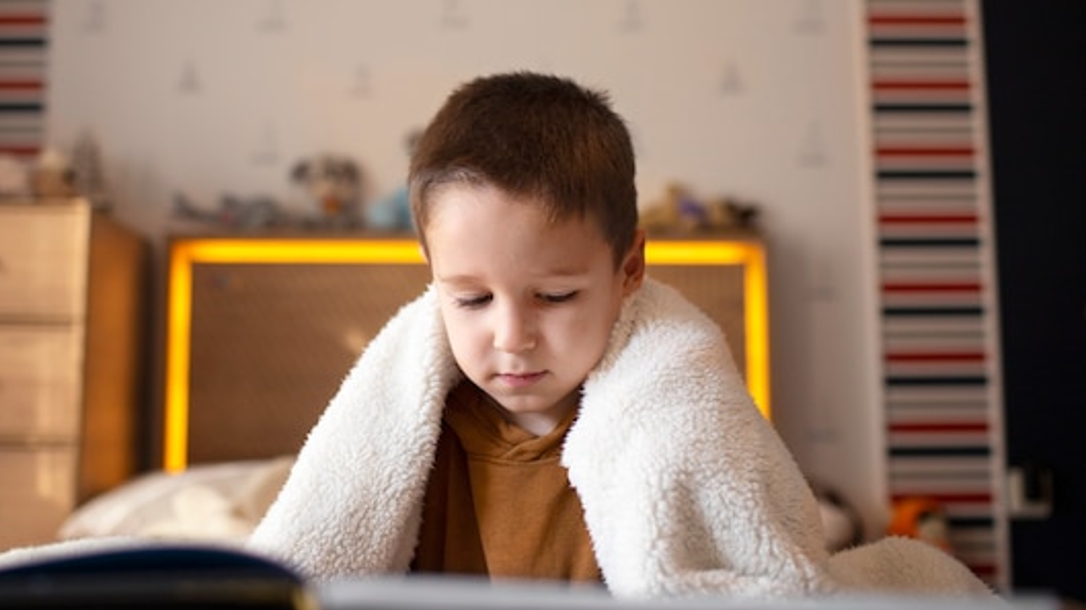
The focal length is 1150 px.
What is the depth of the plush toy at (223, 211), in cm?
315.6
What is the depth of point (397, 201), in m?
3.105
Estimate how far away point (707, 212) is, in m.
3.150
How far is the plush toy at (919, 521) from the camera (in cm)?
304.3
